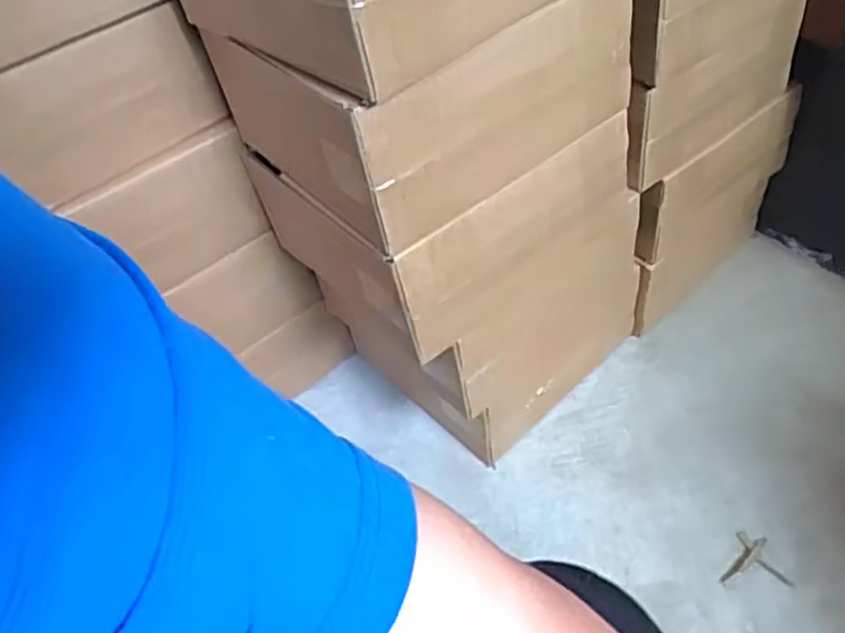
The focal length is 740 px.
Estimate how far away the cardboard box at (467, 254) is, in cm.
67.0
